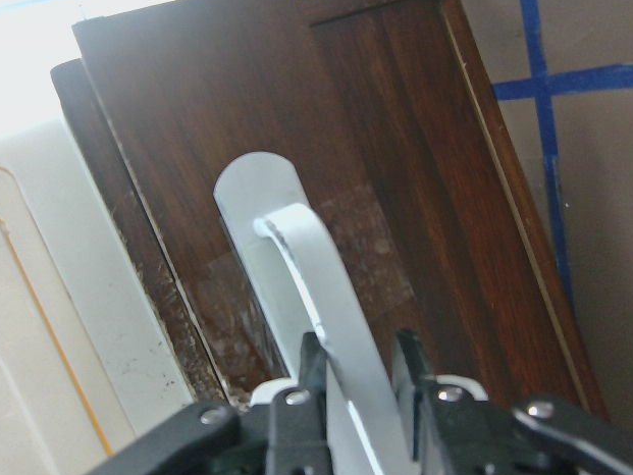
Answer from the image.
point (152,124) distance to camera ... 201 millimeters
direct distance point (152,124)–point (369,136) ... 103 millimeters
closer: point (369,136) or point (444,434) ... Point (444,434)
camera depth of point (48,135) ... 203 millimeters
